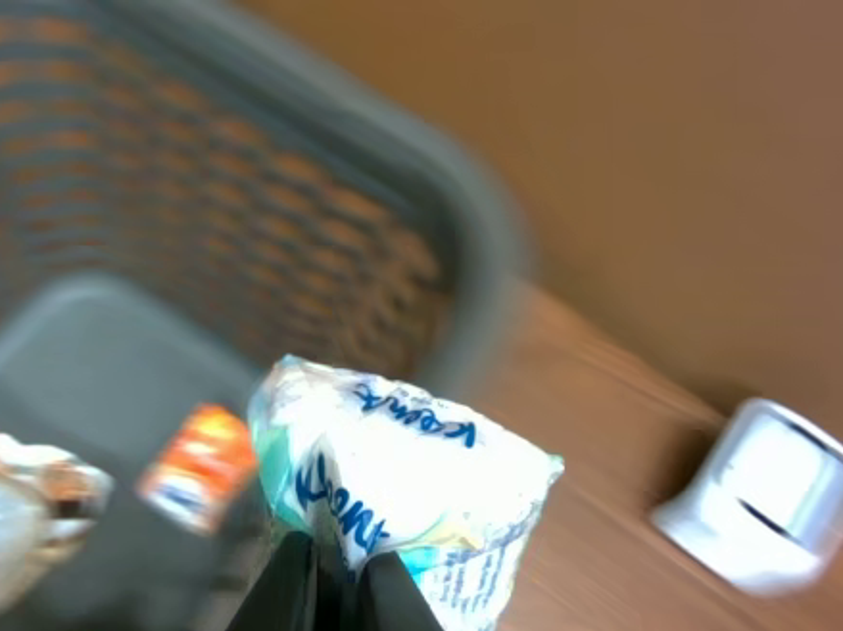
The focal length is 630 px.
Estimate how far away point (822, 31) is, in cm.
36.6
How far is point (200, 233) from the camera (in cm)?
38.8
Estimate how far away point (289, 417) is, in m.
0.10
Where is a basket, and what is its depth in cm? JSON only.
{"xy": [73, 204], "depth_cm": 41.5}
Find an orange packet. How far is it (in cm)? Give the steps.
Location: (202, 470)
Opposite edges: (170, 516), (238, 418)
Apparent size = √((238 - 170)² + (516 - 418)²) = 119 px
Physical size ≈ 7.7 cm
Distance from the camera = focal length × physical size / apparent size = 630 × 7.7 / 119 = 40.8 cm
